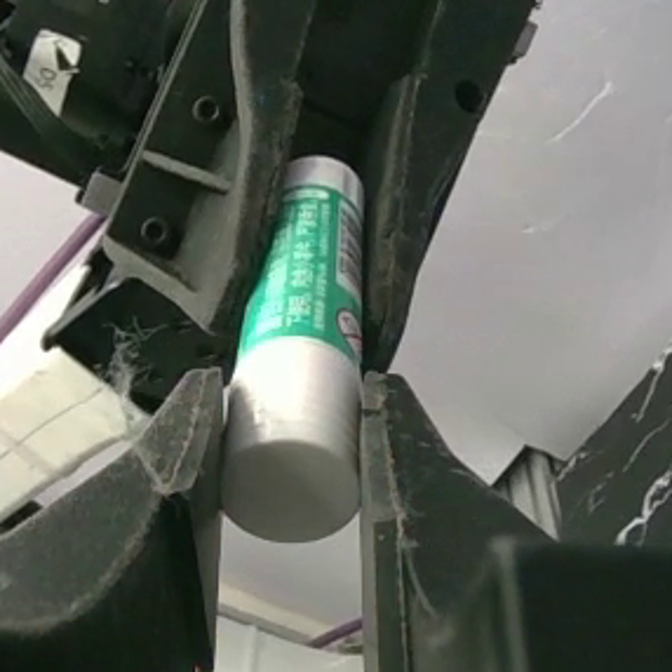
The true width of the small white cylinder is 1.8 cm.
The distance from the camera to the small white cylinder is 14.2 cm.
